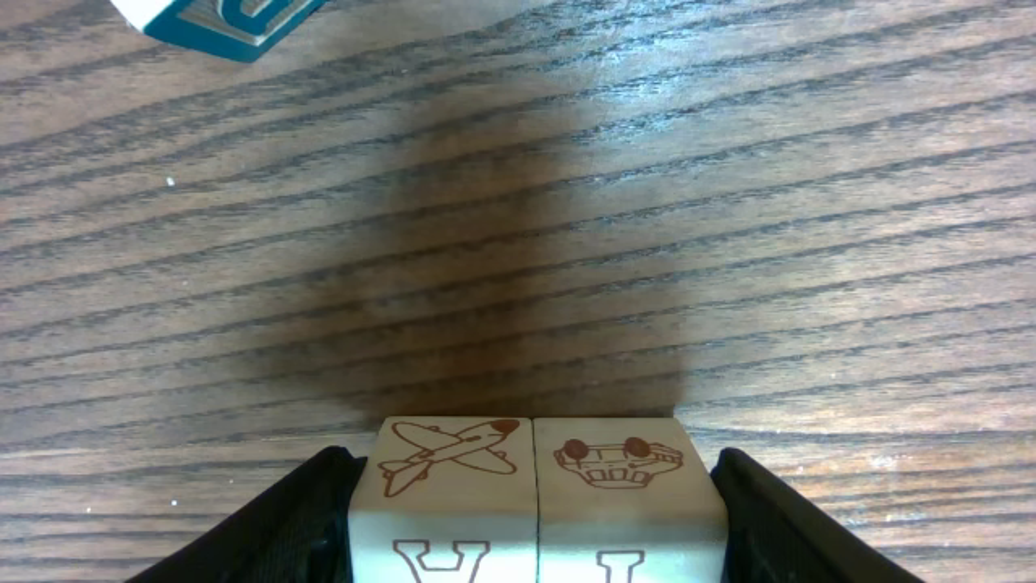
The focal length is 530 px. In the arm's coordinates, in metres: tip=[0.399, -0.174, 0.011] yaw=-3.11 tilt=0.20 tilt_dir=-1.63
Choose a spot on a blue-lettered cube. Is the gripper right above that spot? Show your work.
Blue-lettered cube: at (232, 29)
Going straight down, the gripper lands at: (515, 479)
Error right in the image ≈ -0.043 m
Error up in the image ≈ 0.074 m
Image right, in the arm's axes = (cos(yaw), sin(yaw)) = (cos(-3.11), sin(-3.11)) = (-1.000, -0.032)
Image up, in the arm's axes = (-sin(yaw), cos(yaw)) = (0.032, -1.000)
Move = error right · image right + error up · image up = -0.043 · (-1.000, -0.032) + 0.074 · (0.032, -1.000) = (0.045, -0.073) m
New position = tip + move = (0.399, -0.174) + (0.045, -0.073) = (0.444, -0.247) m
Length of the move = √(0.045² + (-0.073)²) = 0.086 m
Lined up (within 0.02 m)? 0.086 ≥ 0.02, so no
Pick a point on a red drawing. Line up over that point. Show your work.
Red drawing: at (612, 467)
Going straight down, the gripper lands at: (515, 479)
Error right in the image ≈ 0.016 m
Error up in the image ≈ 0.005 m
Image right, in the arm's axes = (cos(yaw), sin(yaw)) = (cos(-3.11), sin(-3.11)) = (-1.000, -0.032)
Image up, in the arm's axes = (-sin(yaw), cos(yaw)) = (0.032, -1.000)
Move = error right · image right + error up · image up = 0.016 · (-1.000, -0.032) + 0.005 · (0.032, -1.000) = (-0.016, -0.006) m
New position = tip + move = (0.399, -0.174) + (-0.016, -0.006) = (0.383, -0.180) m
Length of the move = √((-0.016)² + (-0.006)²) = 0.017 m
Already lined up (within 0.02 m)? 0.017 < 0.02, so yes
